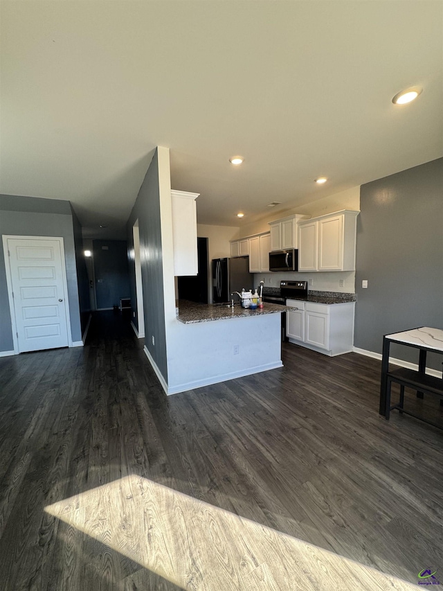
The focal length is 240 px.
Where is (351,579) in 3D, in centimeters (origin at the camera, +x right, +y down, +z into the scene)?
(59, 127, 108)

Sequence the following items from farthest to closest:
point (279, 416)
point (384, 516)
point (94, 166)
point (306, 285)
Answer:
point (306, 285), point (94, 166), point (279, 416), point (384, 516)

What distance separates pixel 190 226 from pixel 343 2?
2.01 metres

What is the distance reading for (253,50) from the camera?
4.72 feet

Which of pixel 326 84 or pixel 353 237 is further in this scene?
pixel 353 237

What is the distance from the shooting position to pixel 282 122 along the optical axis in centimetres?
215

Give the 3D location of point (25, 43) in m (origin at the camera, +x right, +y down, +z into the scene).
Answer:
(-1.10, -1.42, 1.35)

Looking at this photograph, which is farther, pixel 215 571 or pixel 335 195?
pixel 335 195

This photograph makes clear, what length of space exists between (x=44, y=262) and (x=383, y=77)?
17.3ft

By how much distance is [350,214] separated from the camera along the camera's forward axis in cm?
383

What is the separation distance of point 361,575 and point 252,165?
3459 millimetres

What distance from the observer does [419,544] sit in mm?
1222

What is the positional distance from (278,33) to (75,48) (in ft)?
3.82

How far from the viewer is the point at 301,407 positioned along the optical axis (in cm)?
247

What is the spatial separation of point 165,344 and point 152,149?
2122 mm

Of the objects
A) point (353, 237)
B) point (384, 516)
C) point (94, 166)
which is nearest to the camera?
point (384, 516)

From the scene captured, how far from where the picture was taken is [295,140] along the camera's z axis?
8.01 ft

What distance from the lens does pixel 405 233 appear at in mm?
3299

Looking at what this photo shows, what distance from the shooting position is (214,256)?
6.62 meters

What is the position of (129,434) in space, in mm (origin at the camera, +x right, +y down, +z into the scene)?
(-807, 1218, 2119)

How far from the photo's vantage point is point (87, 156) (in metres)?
2.69

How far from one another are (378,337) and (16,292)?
6.16 m
